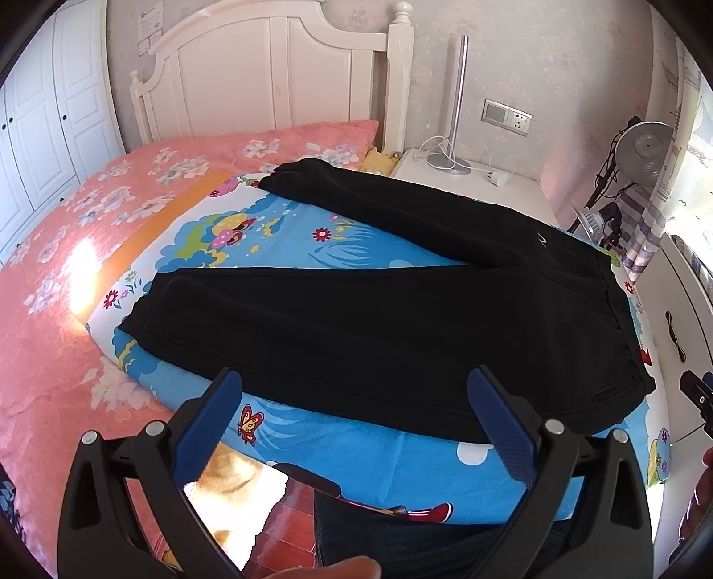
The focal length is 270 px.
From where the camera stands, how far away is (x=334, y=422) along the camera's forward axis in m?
0.27

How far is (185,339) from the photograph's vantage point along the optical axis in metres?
0.32

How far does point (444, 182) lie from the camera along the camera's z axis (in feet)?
2.31

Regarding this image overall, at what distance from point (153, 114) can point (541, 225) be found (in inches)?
73.04

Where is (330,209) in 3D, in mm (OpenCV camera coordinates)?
(-48, -165, 519)

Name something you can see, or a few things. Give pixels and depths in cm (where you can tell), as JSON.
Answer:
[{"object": "blue cartoon-print blanket", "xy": [356, 463], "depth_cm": 24.0}, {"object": "pink floral quilt", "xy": [58, 276]}]

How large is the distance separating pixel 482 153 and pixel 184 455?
1.06 m

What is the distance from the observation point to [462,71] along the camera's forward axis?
57.6 centimetres

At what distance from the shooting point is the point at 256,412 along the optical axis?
27.2cm

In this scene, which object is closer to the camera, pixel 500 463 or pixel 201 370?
pixel 500 463

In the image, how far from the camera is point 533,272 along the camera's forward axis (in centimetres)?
35.6

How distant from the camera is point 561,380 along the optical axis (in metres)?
0.27

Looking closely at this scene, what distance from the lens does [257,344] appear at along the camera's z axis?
31.6 centimetres

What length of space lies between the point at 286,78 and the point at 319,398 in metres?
1.05

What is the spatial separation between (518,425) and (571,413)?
30.0 cm

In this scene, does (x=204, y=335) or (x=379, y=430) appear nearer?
(x=379, y=430)

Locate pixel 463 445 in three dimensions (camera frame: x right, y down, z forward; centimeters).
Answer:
(11.6, 16.4, 24.8)
